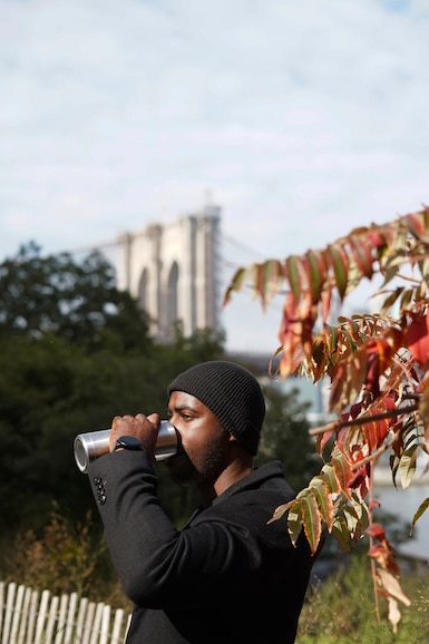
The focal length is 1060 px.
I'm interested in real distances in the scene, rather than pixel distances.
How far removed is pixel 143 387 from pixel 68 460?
149 centimetres

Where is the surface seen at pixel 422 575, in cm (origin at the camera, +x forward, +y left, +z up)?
(726, -142, -173)

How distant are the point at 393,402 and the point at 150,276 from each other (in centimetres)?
5964

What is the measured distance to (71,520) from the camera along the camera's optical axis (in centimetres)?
1293

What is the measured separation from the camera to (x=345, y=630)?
4.93 meters

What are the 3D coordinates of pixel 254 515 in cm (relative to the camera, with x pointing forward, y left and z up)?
(208, -8, -38)

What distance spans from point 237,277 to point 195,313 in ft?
180

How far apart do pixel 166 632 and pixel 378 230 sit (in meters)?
0.94

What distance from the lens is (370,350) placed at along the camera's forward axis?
1722 mm

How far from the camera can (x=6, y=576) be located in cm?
838

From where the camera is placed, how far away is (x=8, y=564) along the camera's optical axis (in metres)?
8.72

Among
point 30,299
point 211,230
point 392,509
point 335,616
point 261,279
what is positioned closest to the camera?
point 261,279

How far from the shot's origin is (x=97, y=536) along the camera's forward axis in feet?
34.7

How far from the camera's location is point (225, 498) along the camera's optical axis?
7.04ft

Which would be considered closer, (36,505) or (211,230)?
(36,505)

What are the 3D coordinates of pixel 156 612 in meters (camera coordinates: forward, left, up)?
(2.12, 0.12, -0.58)

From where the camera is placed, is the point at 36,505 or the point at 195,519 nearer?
the point at 195,519

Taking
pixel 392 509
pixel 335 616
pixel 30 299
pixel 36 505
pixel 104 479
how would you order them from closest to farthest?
1. pixel 104 479
2. pixel 335 616
3. pixel 36 505
4. pixel 30 299
5. pixel 392 509

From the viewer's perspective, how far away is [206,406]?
2210 millimetres

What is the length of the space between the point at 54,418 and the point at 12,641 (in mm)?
9360

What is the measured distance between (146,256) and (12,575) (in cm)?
5470

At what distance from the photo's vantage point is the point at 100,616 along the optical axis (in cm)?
524

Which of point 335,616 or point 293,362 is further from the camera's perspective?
point 335,616
